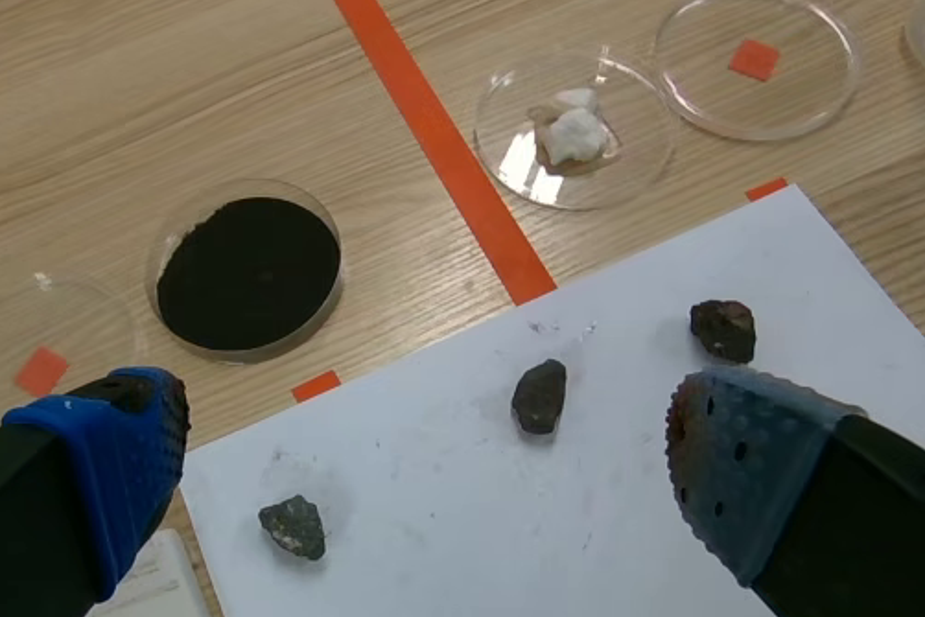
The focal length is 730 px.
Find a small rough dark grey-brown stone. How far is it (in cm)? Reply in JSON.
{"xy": [293, 523], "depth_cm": 26.6}
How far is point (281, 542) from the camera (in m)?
0.27
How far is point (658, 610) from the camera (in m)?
0.26
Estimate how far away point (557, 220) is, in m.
0.32
